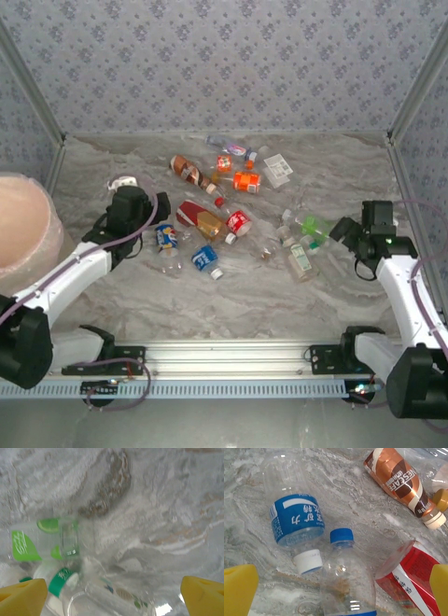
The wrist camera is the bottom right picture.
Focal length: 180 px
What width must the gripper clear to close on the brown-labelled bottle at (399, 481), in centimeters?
That'd be about 4.9 centimeters.

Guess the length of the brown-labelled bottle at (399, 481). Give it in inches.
Probably 6.4 inches.

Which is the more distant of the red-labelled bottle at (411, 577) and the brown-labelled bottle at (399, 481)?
My answer is the brown-labelled bottle.

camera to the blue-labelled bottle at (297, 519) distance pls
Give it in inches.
7.8 inches.

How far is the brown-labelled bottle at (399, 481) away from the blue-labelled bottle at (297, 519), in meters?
The distance is about 0.172 meters.

